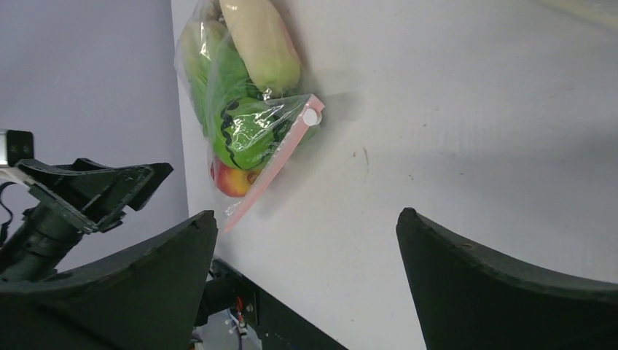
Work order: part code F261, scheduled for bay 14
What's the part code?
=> F261
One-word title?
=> Robotics
How far is the small white slider @ [310, 117] from where the picture was taken? In inches, please.
=> The camera is 11.2 in from the small white slider @ [310, 117].
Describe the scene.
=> Two dark gripper fingers reach over a pale tabletop. Near the table's edge lies a clear bag with a pink strip, holding green, pale and reddish items that look like fruit and vegetables. Another black robotic device is visible at the left.
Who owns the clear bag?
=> Can't tell from the photo.
